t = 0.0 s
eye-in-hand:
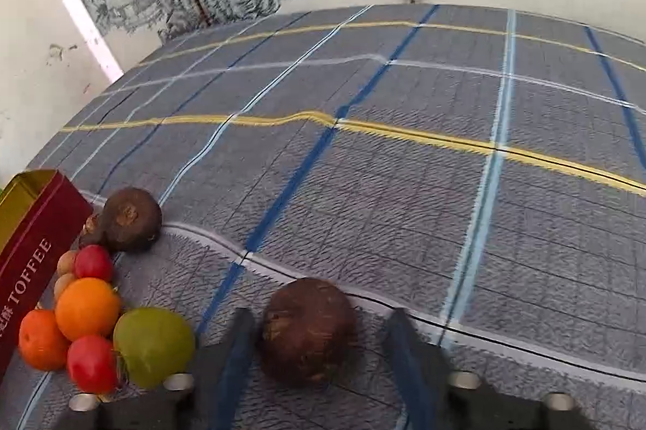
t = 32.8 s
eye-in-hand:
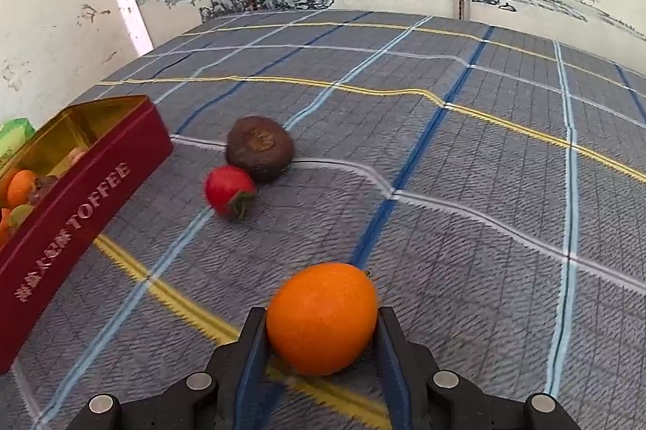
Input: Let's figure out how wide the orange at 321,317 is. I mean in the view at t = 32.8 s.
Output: 0.04 m
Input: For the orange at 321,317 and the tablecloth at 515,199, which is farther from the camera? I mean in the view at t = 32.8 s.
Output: The tablecloth
